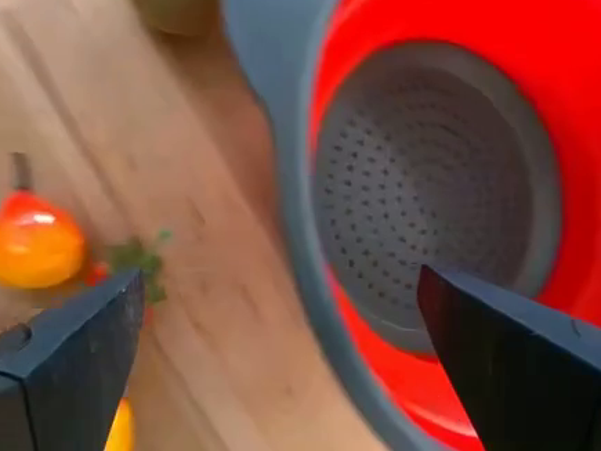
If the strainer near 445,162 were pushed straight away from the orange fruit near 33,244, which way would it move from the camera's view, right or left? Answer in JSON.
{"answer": "right"}
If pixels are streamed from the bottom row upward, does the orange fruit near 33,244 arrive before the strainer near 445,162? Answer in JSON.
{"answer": "yes"}
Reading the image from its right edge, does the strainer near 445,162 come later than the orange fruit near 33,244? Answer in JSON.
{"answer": "no"}
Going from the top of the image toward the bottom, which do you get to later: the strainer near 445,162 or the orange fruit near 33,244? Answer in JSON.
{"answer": "the orange fruit"}
